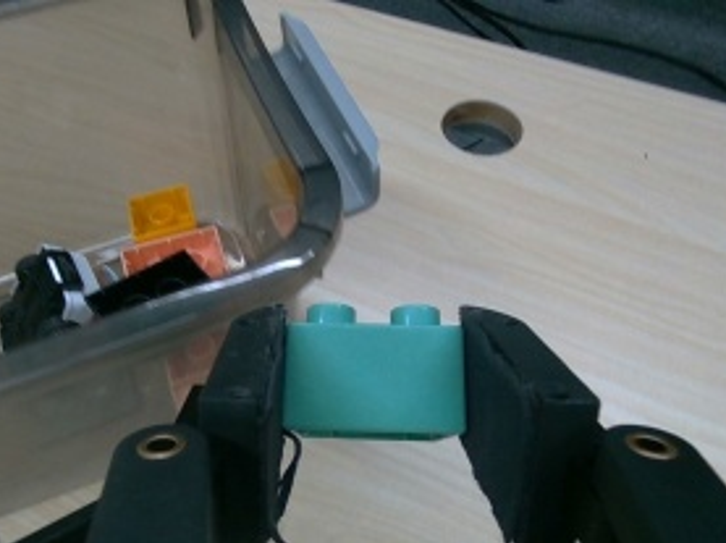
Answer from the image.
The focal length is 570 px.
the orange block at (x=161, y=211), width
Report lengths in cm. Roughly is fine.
3cm.
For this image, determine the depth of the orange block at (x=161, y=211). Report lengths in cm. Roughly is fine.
29cm.
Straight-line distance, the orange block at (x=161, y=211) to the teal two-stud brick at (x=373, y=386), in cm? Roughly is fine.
23cm.
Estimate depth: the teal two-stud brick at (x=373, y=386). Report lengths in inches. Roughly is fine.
4in.
